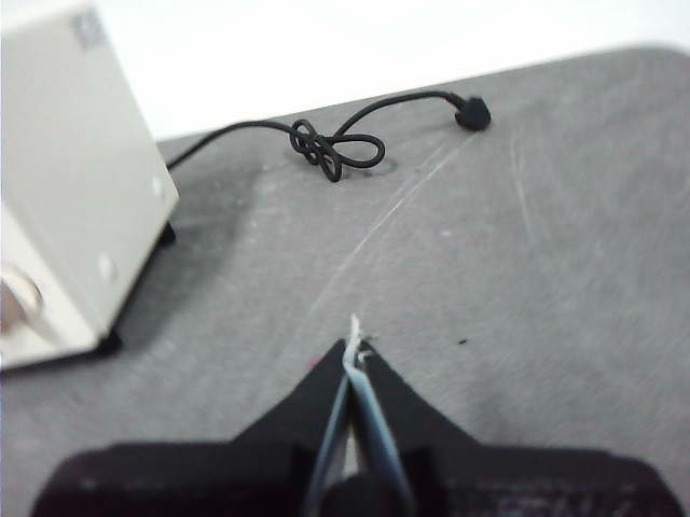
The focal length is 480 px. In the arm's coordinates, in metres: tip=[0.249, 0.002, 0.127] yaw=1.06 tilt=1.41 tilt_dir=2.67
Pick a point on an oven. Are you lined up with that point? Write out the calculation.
Oven: pixel (65, 183)
Where the gripper would land if lowered vertically: below the image
Gap right in the image: about -0.180 m
Gap up in the image: about 0.184 m
Image right, in the arm's axes = (cos(yaw), sin(yaw)) = (cos(1.06), sin(1.06)) = (0.489, 0.872)
Image up, in the arm's axes = (-sin(yaw), cos(yaw)) = (-0.872, 0.489)
Move = gap right * image right + gap up * image up = -0.180 * (0.489, 0.872) + 0.184 * (-0.872, 0.489) = (-0.248, -0.067) m
New position = tip + move = (0.249, 0.002) + (-0.248, -0.067) = (0.001, -0.065) m
Length of the move = sqrt((-0.248)^2 + (-0.067)^2) = 0.257 m
Lined up (within 0.02 m)? 0.257 >= 0.02, so no
